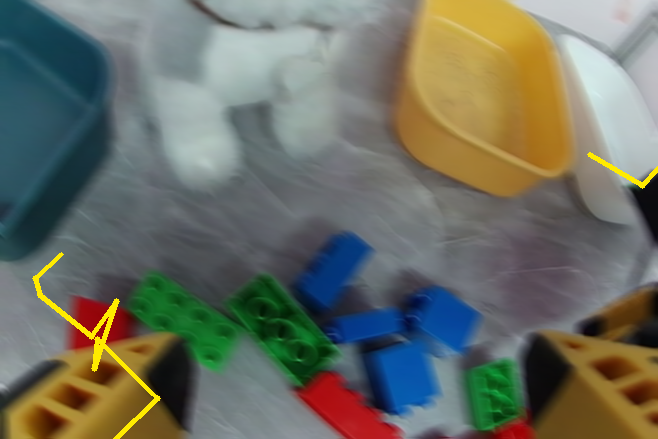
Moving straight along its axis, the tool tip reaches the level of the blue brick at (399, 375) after 6.5 centimeters.
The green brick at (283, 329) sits 13.4 centimeters from the gripper's fingertips.
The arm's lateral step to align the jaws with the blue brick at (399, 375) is 2.1 centimeters to the right.
